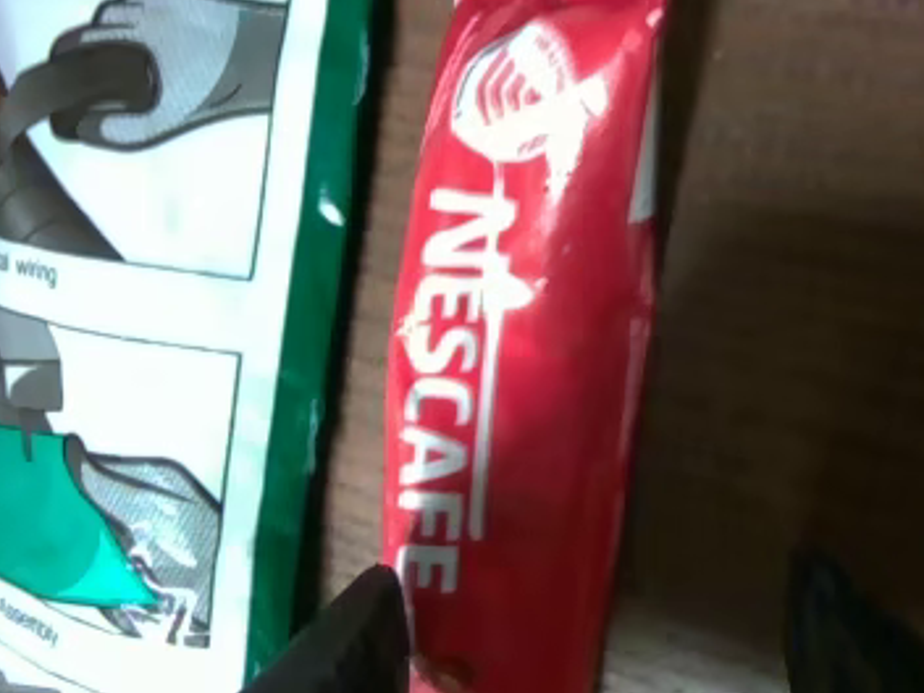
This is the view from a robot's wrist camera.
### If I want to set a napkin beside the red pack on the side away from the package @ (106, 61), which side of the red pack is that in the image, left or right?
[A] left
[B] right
B

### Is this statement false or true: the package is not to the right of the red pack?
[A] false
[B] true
B

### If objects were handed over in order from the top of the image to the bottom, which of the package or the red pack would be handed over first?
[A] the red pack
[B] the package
B

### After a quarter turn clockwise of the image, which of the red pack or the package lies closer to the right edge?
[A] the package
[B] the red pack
A

